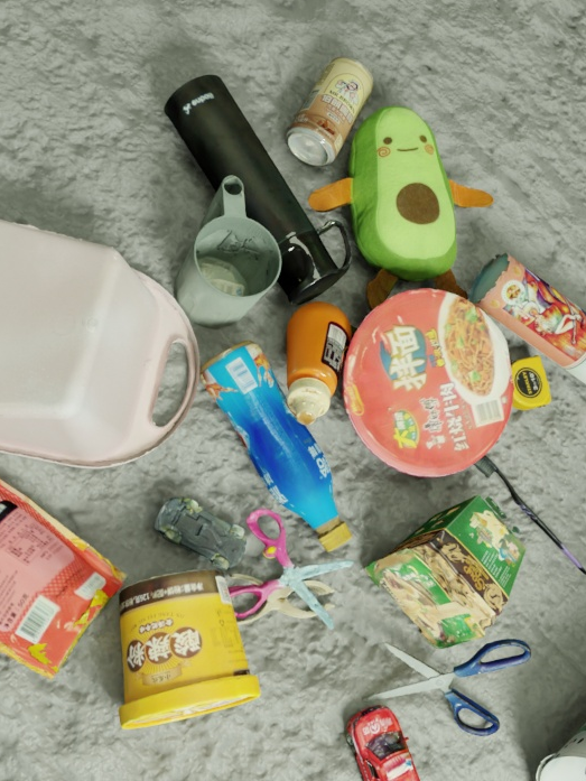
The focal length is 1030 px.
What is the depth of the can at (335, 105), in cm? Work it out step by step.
Endpoints: (356, 60), (302, 162)
Physical span ≈ 12.6 cm
Span in the image = √((356 − 302)² + (162 − 60)²) = 115 px
Depth = focal length × physical span / span in the image = 1030 × 12.6 / 115 = 112.9 cm
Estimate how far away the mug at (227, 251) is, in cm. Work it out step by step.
Endpoints: (243, 184), (180, 306)
Physical span ≈ 13.4 cm
Span in the image = √((243 − 180)² + (306 − 184)²) = 137 px
Depth = focal length × physical span / span in the image = 1030 × 13.4 / 137 = 100.7 cm
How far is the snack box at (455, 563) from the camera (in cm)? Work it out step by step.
Endpoints: (407, 616), (516, 533)
Physical span ≈ 13.8 cm
Span in the image = √((516 − 407)² + (616 − 533)²) = 137 px
Depth = focal length × physical span / span in the image = 1030 × 13.8 / 137 = 103.8 cm
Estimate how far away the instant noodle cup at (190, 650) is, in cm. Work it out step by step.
Endpoints: (192, 570), (191, 718)
Physical span ≈ 12.8 cm
Span in the image = √((192 − 191)² + (718 − 570)²) = 148 px
Depth = focal length × physical span / span in the image = 1030 × 12.8 / 148 = 89.1 cm
